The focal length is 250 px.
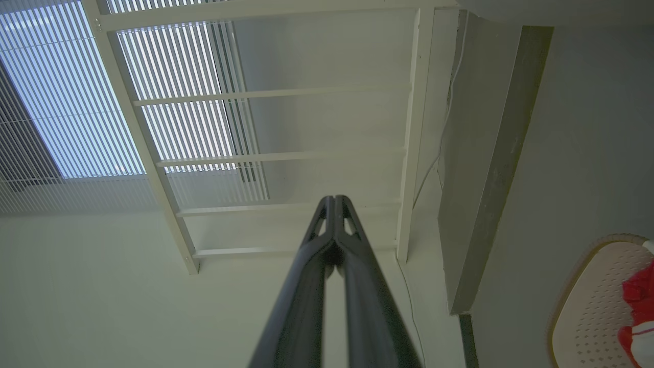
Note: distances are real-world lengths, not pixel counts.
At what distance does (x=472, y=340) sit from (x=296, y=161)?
0.961 m

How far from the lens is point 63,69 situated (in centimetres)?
92.4

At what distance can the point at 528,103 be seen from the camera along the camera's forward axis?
0.569 m

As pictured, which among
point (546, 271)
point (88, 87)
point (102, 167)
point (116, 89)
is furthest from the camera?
point (102, 167)

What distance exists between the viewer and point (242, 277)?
1.015 meters

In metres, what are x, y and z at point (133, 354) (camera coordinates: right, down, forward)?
(-0.745, 0.664, 0.925)

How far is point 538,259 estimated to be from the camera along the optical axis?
0.588 meters

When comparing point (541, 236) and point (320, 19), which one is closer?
point (541, 236)

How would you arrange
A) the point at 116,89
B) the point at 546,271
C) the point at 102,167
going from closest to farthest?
the point at 546,271 → the point at 116,89 → the point at 102,167

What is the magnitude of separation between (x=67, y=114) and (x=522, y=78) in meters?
1.618

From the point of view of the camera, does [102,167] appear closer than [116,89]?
No

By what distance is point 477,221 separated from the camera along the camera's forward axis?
731 mm

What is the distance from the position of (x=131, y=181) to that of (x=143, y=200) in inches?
4.01

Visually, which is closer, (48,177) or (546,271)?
(546,271)

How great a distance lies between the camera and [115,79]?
691 millimetres

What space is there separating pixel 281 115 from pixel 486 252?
2.833 ft

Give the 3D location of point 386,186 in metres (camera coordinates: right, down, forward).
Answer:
(0.261, 0.015, 1.093)

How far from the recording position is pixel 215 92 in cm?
85.7

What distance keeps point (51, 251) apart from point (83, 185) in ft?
1.135

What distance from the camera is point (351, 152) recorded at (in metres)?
0.789

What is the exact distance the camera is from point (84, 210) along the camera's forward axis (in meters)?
1.186

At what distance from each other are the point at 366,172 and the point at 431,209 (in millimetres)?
313

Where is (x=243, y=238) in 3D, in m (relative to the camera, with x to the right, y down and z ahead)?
(-0.343, 0.230, 1.044)
